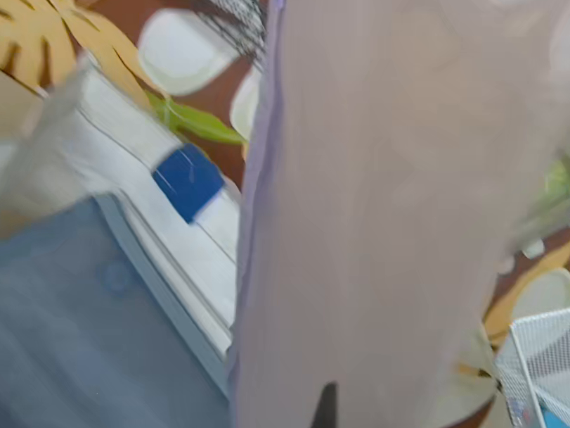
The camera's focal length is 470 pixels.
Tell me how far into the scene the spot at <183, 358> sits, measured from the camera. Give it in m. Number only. 0.287
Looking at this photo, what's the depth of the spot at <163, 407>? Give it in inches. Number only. 10.4
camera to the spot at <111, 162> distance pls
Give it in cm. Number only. 30.2
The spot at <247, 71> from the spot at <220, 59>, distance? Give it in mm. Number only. 29
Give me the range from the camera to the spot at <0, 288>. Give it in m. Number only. 0.228
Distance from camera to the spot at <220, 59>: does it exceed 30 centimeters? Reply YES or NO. YES
